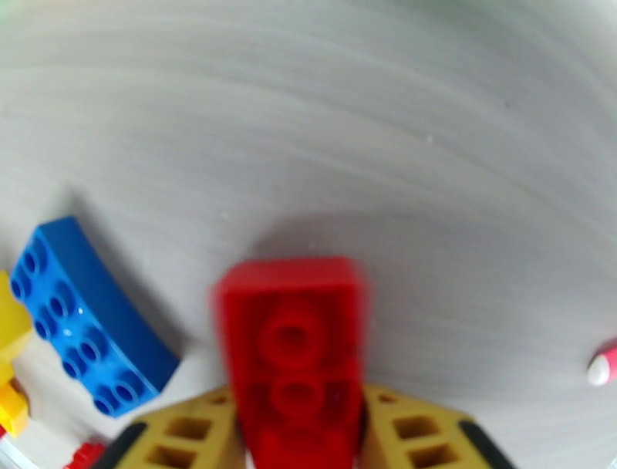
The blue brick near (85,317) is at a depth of 74 mm.
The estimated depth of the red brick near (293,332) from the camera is 70 mm.
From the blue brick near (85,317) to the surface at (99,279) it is 14 mm.
